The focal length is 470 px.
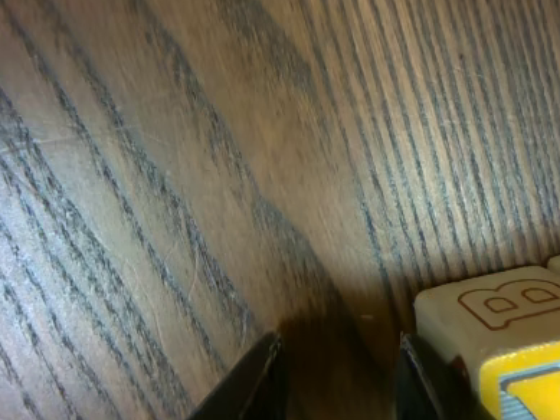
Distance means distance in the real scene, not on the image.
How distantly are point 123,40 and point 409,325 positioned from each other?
82mm

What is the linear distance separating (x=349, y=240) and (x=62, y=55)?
6.7 centimetres

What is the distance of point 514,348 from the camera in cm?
6.8

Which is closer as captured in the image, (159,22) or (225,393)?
(225,393)

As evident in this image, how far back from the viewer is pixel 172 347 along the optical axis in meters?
0.101

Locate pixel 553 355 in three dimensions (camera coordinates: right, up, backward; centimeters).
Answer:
(4.2, -2.3, -6.8)

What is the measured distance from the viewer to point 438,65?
92mm

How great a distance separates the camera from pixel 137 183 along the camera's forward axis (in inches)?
3.82

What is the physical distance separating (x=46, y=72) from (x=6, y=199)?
2.6 cm

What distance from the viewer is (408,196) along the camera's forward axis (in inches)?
3.76

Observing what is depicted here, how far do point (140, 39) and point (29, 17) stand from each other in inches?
0.82

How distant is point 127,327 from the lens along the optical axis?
0.331 feet

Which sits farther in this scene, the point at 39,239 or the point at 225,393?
the point at 39,239

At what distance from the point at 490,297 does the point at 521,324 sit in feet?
0.041

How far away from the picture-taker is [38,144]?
0.097m

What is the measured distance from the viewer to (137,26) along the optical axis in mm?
93

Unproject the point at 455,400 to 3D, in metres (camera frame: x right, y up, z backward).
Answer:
(0.025, -0.027, -0.064)

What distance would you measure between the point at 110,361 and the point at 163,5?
73 mm

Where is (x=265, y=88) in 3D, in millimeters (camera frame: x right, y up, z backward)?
(-3, 24, -94)

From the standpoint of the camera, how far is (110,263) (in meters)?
0.099
